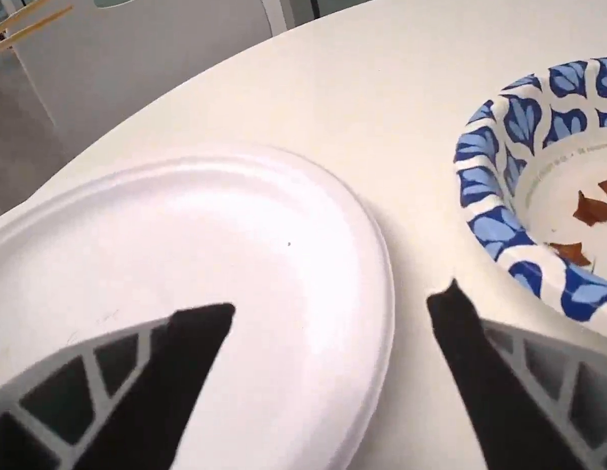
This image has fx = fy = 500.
pixel column 450, row 100 vs pixel column 507, row 337 depth delta (m) = 0.22
dist the clean large white plate near column 240, row 256 to pixel column 591, row 175 (m) = 0.18
range to pixel column 582, row 397 (m) = 0.08
the clean large white plate near column 240, row 256 z-depth (m) = 0.25
depth at pixel column 591, row 175 (m) = 0.23
